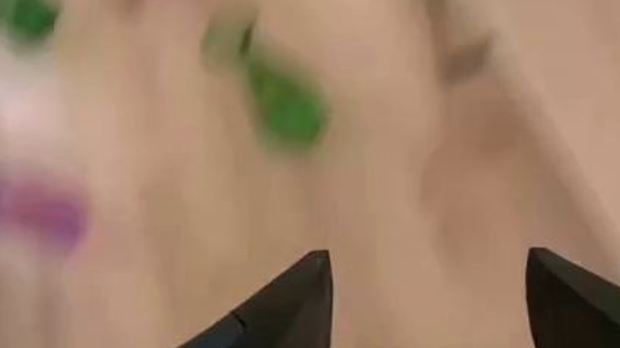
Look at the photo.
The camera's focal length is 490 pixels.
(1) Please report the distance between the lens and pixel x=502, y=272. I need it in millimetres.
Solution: Somewhere near 342 mm.
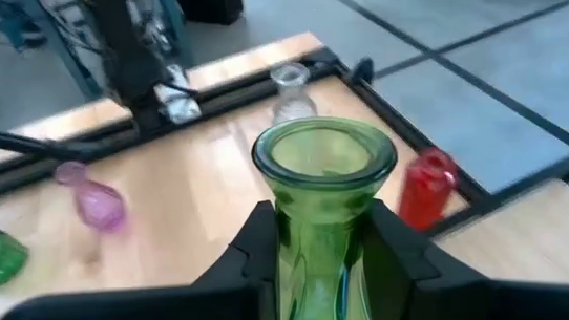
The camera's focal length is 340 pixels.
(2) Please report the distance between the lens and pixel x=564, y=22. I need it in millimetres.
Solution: Somewhere near 2242 mm.
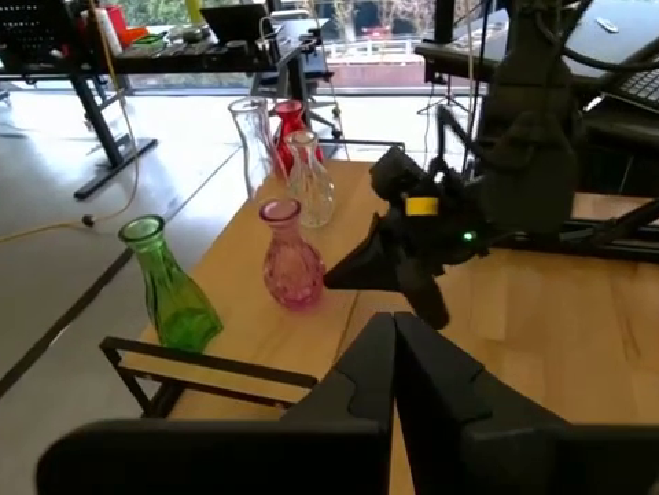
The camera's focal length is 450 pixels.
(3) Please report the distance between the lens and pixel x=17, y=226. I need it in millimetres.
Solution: Somewhere near 2571 mm.
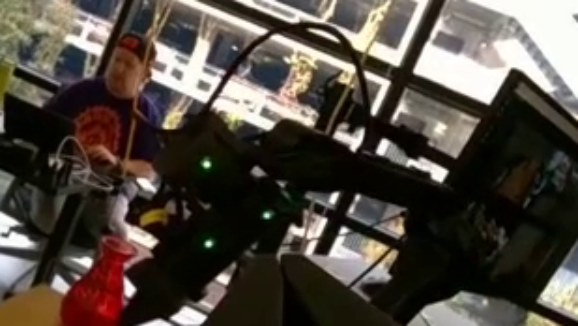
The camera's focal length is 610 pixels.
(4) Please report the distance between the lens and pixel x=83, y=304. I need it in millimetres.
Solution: Somewhere near 611 mm.
